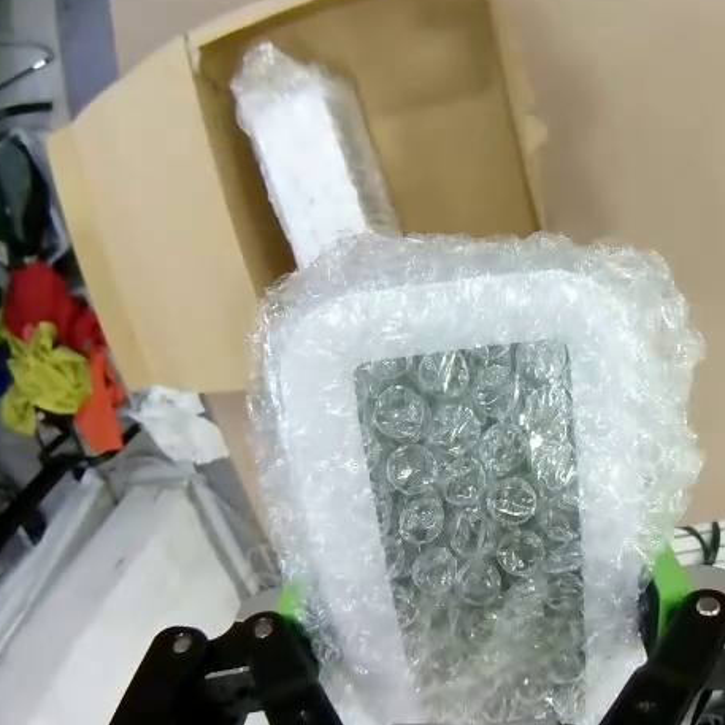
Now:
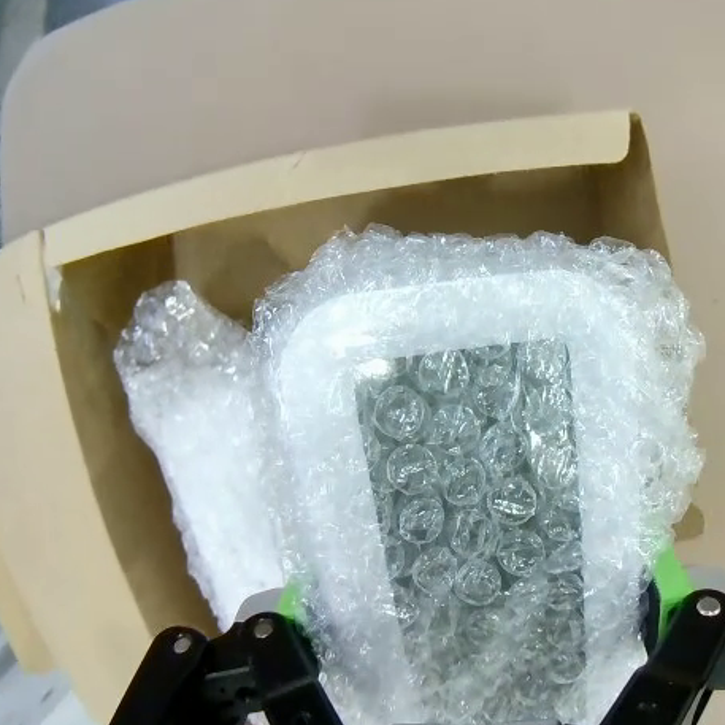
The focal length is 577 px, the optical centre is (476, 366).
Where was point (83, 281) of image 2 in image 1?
[211, 52]
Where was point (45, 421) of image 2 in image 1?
[186, 133]
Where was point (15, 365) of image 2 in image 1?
[164, 110]
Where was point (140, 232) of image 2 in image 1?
[247, 21]
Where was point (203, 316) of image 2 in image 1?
[280, 56]
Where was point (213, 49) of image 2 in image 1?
out of view
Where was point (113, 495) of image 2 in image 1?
[225, 168]
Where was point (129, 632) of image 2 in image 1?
[229, 257]
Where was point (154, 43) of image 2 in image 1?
out of view
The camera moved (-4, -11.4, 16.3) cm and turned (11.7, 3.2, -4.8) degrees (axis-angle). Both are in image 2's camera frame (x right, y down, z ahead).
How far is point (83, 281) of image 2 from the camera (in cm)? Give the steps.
In image 1: (211, 52)
Lens distortion: too large to triangulate
Depth ≈ 15.9 cm
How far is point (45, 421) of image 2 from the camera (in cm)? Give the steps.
In image 1: (186, 133)
Lens distortion: too large to triangulate
Depth ≈ 15.8 cm
